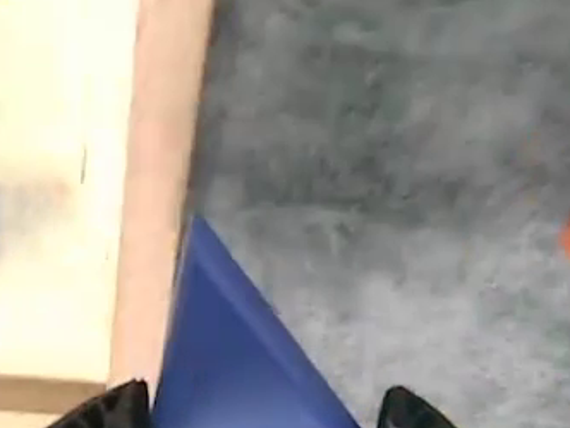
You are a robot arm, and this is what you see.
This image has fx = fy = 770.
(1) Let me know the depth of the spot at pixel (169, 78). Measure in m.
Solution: 0.109
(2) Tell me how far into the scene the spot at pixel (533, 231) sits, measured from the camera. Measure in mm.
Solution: 144
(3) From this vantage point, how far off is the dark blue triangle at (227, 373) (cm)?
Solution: 10.7
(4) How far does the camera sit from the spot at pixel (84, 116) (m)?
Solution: 0.120
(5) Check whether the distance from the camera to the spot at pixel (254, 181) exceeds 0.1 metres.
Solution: Yep.
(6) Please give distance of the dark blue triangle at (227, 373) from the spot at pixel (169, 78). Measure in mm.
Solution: 42
